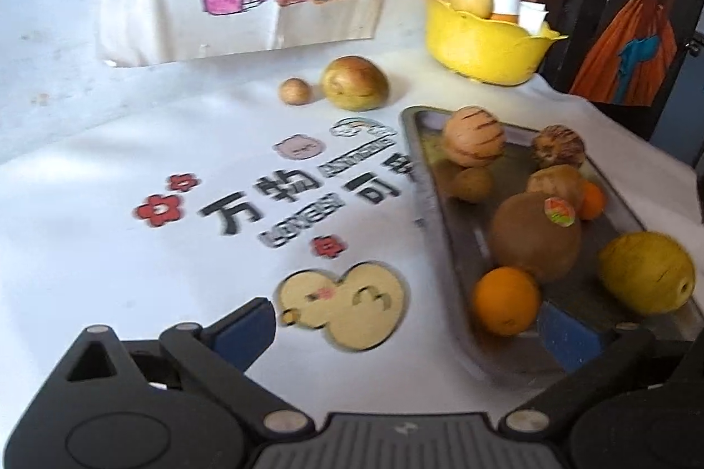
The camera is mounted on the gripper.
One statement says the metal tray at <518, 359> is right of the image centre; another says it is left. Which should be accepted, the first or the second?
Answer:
the first
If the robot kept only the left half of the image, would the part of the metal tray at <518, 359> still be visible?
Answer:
no
